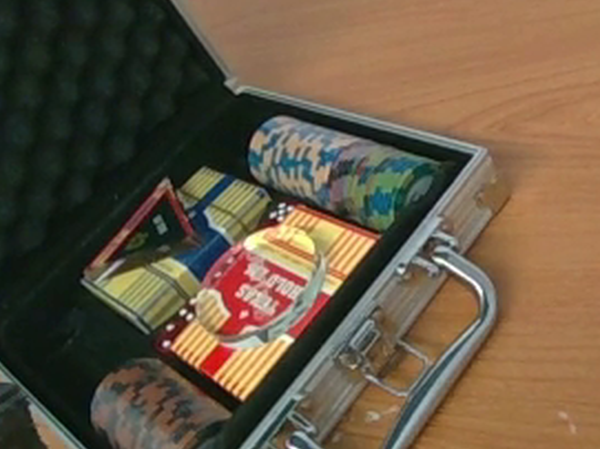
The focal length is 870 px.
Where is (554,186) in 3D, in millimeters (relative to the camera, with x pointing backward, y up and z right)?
(-392, 17, 118)

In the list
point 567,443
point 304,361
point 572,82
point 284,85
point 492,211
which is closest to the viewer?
point 567,443

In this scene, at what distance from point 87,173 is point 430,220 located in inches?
8.89

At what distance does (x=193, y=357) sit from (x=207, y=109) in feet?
0.59

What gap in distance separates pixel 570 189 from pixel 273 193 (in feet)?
0.53

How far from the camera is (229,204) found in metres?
0.47

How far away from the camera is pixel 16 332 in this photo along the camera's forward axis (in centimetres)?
49.3

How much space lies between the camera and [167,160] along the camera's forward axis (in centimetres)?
51.5

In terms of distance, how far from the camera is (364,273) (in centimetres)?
37.2

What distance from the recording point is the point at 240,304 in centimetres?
40.4

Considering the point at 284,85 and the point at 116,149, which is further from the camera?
the point at 284,85

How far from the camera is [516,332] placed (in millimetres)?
352

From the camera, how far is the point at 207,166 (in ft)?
1.68

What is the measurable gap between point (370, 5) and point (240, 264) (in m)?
0.26

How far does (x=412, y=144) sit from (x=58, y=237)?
212 mm

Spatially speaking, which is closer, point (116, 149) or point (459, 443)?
point (459, 443)

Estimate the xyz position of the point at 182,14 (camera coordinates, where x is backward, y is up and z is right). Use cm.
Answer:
(-50.7, 12.1, -6.6)

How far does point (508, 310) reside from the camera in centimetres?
36.1

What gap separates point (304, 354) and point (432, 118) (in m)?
0.17

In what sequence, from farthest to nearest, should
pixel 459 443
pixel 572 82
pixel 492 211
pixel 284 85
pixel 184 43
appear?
1. pixel 284 85
2. pixel 184 43
3. pixel 572 82
4. pixel 492 211
5. pixel 459 443

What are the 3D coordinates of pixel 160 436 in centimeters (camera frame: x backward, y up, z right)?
(-36.1, -8.2, -5.3)

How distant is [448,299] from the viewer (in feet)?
1.25
